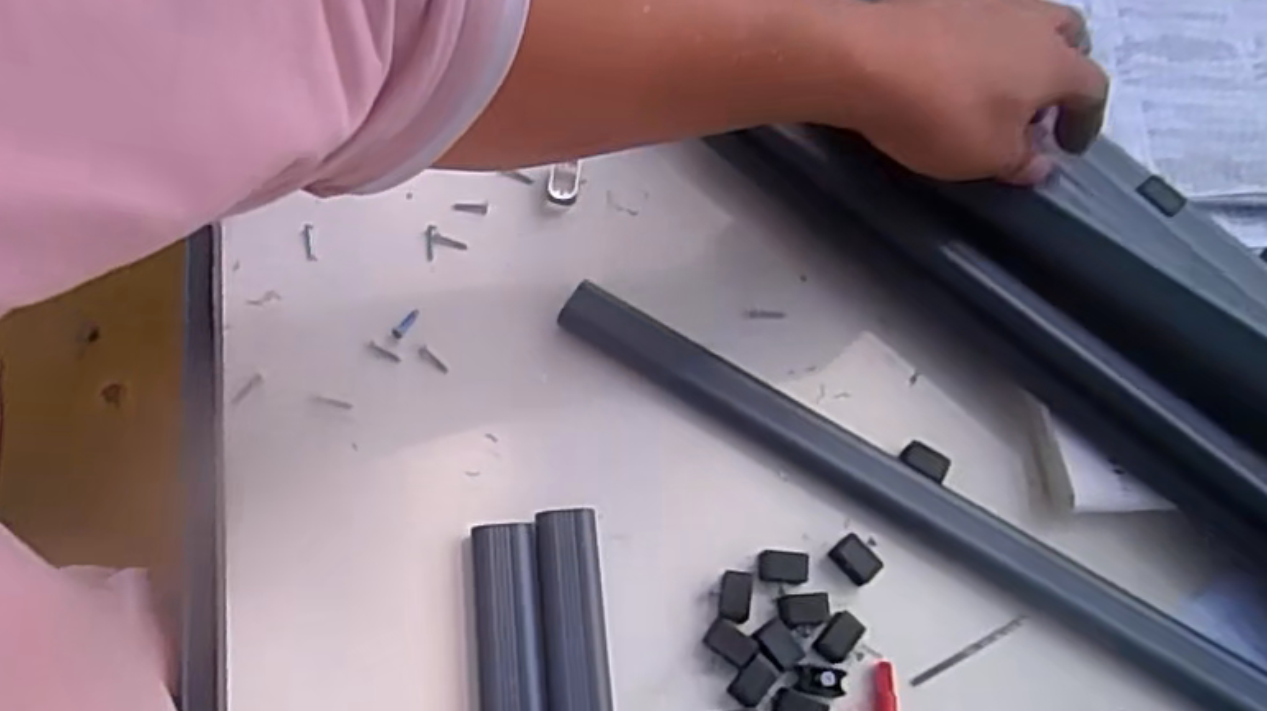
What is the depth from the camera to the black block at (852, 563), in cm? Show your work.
Edge pixels: (837, 541), (874, 579)
Actual span parallel to the image plane ≈ 2.5 cm
Apparent span = √((874 - 837)² + (579 - 541)²) = 53 px
Focal length ≈ 970 px
Depth = focal length × actual span / apparent span = 970 × 2.5 / 53 = 45.8 cm
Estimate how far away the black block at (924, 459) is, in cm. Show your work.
Edge pixels: (902, 448), (948, 474)
Actual span parallel to the image plane ≈ 2.6 cm
Apparent span = √((948 - 902)² + (474 - 448)²) = 53 px
Depth = focal length × actual span / apparent span = 970 × 2.6 / 53 = 47.6 cm
